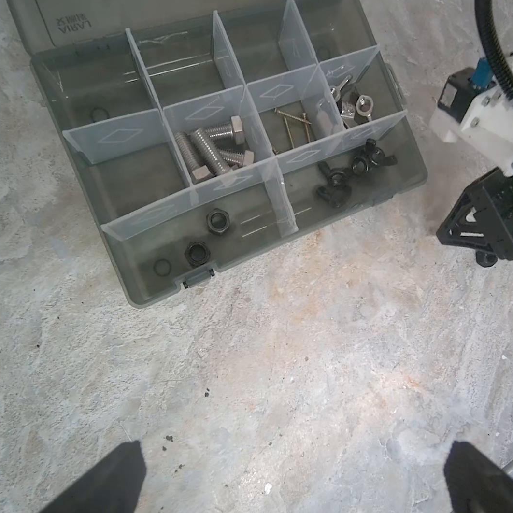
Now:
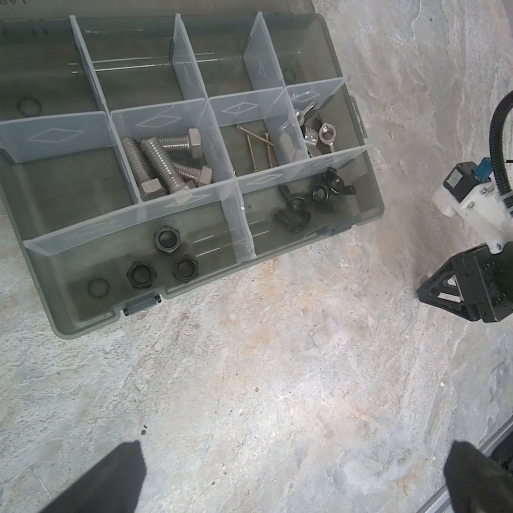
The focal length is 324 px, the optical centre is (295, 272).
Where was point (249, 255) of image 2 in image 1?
[292, 229]
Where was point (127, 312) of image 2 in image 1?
[186, 285]
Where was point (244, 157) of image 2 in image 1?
[283, 139]
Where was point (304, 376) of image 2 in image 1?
[353, 346]
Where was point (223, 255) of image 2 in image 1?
[268, 233]
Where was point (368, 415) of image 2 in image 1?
[421, 387]
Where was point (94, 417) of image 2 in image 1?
[165, 379]
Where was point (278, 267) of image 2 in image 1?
[321, 242]
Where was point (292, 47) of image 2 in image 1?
[325, 25]
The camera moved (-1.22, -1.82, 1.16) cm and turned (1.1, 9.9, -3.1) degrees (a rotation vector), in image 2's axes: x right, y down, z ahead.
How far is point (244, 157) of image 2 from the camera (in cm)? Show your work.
In image 1: (283, 139)
Lens distortion: small, but non-square pixels can throw off triangulation
Depth by eye ≈ 32.6 cm
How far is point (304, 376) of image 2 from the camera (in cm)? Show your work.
In image 1: (353, 346)
Lens distortion: small, but non-square pixels can throw off triangulation
Depth by eye ≈ 33.6 cm
